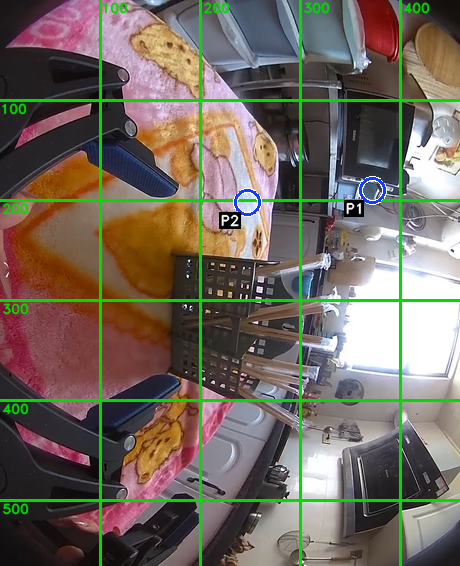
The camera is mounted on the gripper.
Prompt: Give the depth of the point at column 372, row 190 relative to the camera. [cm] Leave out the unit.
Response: 126.2

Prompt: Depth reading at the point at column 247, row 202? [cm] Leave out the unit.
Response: 46.5

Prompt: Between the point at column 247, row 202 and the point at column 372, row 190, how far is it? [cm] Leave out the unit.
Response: 136.1

